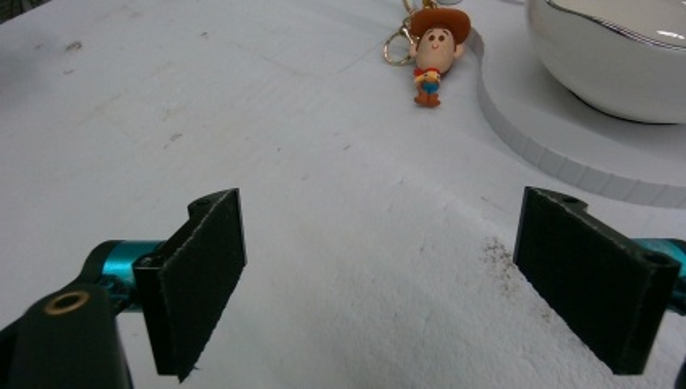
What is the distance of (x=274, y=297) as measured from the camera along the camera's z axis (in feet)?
0.538

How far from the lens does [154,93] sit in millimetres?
286

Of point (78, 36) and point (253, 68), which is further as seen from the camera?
point (78, 36)

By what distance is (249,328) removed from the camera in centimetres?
15.7

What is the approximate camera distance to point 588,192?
17.1cm

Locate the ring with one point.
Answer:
[397, 49]

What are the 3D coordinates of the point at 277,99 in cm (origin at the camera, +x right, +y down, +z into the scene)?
(-4.7, -6.8, 25.3)

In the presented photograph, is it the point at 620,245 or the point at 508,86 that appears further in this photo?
the point at 508,86

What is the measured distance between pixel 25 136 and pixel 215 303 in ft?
1.007

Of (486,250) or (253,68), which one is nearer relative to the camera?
(486,250)

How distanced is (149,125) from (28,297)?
0.131m

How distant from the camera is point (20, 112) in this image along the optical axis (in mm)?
304

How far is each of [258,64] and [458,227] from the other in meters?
0.209

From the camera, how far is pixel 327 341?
14.8 centimetres

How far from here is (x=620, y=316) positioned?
0.067m

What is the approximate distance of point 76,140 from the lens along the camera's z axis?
0.264 meters

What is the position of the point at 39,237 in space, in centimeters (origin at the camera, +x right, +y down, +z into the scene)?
(-18.2, 2.6, 20.9)

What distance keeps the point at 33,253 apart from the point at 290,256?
0.156 m
